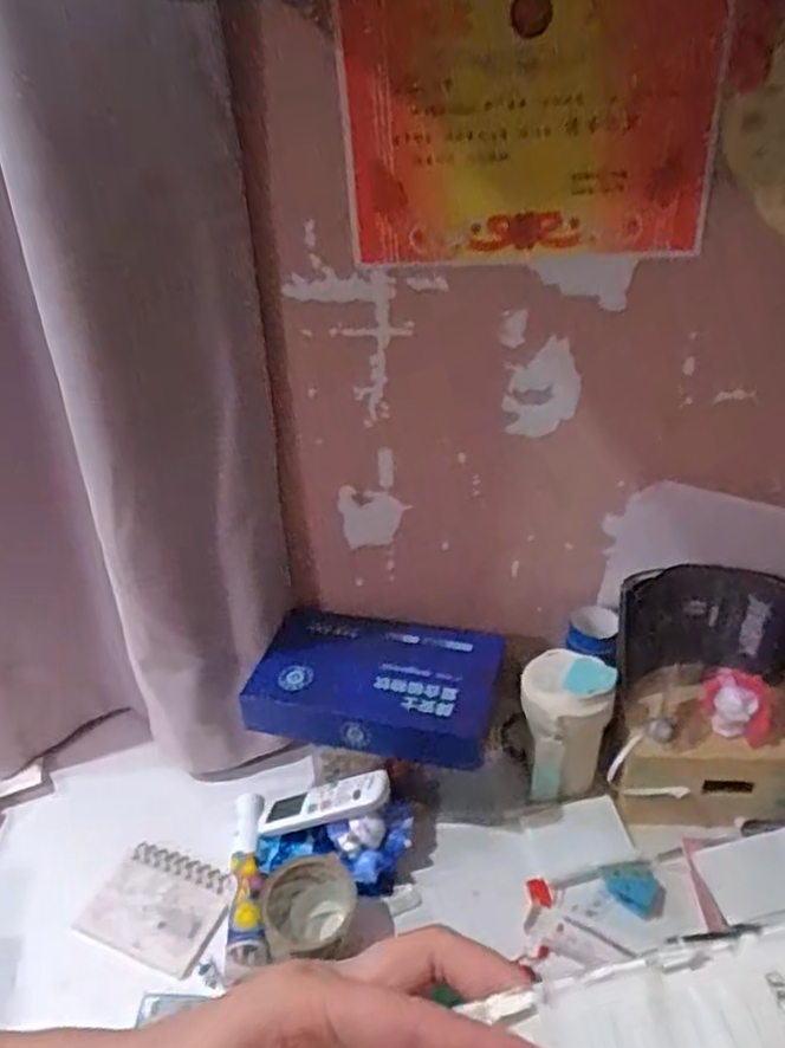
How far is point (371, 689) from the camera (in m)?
0.76
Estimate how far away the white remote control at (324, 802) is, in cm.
76.6
